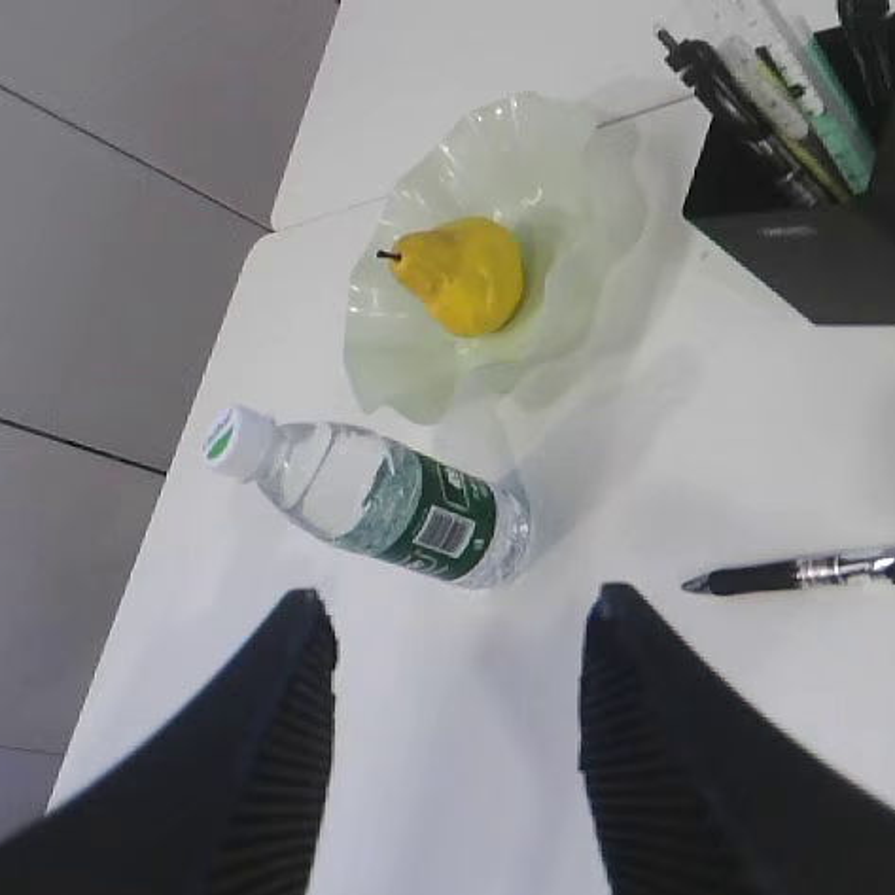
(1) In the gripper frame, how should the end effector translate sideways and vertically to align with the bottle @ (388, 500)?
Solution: left: 2.4 centimeters; down: 14.5 centimeters
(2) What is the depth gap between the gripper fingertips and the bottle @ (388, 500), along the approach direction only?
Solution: 28.7 centimeters
